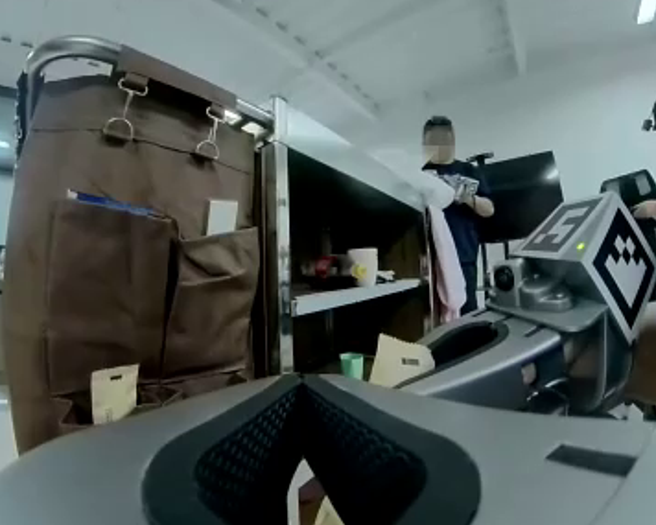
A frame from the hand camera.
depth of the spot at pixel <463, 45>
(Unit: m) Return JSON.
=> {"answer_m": 2.35}
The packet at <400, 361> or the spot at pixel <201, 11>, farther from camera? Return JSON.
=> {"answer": "spot at pixel <201, 11>"}
